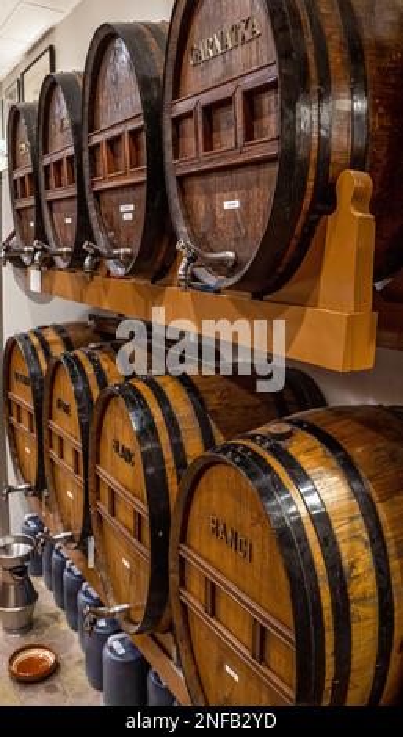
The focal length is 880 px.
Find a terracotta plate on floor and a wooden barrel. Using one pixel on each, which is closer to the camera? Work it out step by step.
Terracotta plate on floor: pixel (32, 664), depth ~ 438.4 cm
Wooden barrel: pixel (156, 472), depth ~ 269.9 cm
Depths: 269.9 < 438.4
Answer: wooden barrel
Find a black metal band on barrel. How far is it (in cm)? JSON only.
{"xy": [375, 554], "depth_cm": 203.3}
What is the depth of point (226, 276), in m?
2.215
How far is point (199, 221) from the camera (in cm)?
236.8
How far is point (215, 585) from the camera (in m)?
2.452
